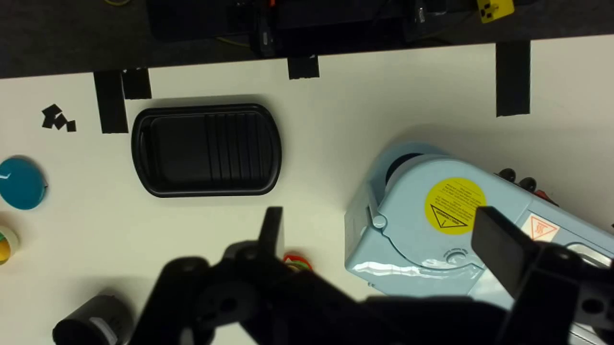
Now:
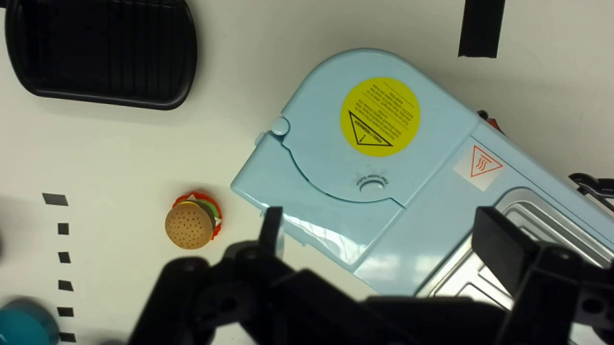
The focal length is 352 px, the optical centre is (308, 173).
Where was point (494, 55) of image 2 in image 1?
[527, 112]
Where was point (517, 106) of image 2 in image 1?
[554, 150]
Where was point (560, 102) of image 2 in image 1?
[592, 142]
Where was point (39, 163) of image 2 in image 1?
[161, 248]
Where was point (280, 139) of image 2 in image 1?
[380, 230]
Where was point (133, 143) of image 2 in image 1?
[234, 223]
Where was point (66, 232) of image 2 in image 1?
hidden
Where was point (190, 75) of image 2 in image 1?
[277, 166]
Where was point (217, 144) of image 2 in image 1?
[302, 215]
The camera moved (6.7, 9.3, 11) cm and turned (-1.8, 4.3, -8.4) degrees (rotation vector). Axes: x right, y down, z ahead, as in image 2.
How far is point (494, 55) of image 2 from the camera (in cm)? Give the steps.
Match in image 1: (527, 112)
Lens distortion: small
With the camera's turn undone = (527, 112) rotated by (1.8, -4.3, 8.4) degrees = (500, 133)
Shift in y = 133 - 55 = 78 px
Pixels from centre = 133 - 173 = -40 px
Depth = (focal length * move down - pixels from centre * move ahead) / shift = (352 * 9.3 - (-40) * 11) / 78 = (3273.6 - (-440)) / 78 = 3713.6 / 78 = 47.6 cm
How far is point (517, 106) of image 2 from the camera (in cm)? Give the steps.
Match in image 1: (554, 150)
Lens distortion: small
With the camera's turn undone = (554, 150) rotated by (1.8, -4.3, 8.4) degrees = (518, 173)
Shift in y = 173 - 106 = 67 px
Pixels from centre = 173 - 173 = 0 px
Depth = (focal length * move down - pixels from centre * move ahead) / shift = (352 * 9.3 - 0 * 11) / 67 = (3273.6 - 0) / 67 = 3273.6 / 67 = 48.9 cm
